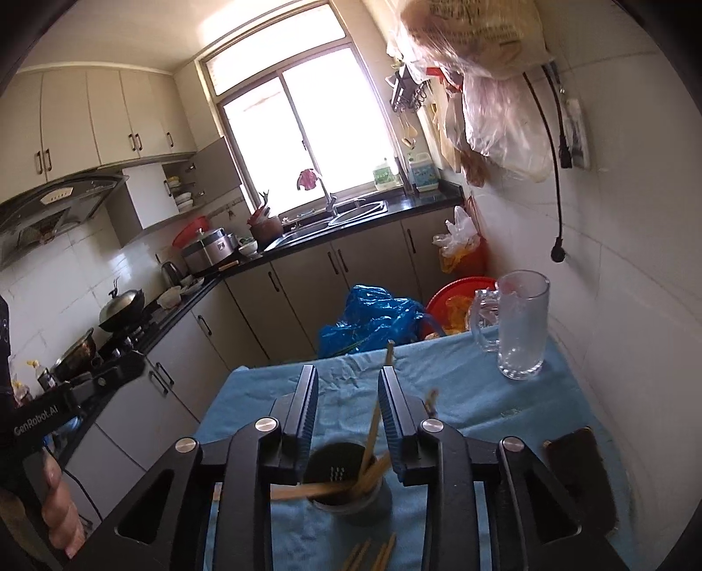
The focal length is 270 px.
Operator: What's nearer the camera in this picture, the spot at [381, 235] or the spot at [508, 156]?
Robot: The spot at [508, 156]
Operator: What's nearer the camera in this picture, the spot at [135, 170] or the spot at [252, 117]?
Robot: The spot at [135, 170]
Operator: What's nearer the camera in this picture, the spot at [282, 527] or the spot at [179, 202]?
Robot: The spot at [282, 527]
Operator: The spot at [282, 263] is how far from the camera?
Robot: 1.44 m
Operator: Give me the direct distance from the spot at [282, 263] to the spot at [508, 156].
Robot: 1.24 m
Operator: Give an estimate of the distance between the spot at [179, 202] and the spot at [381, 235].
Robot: 1.52 m
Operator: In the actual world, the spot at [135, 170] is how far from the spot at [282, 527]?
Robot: 1.86 m
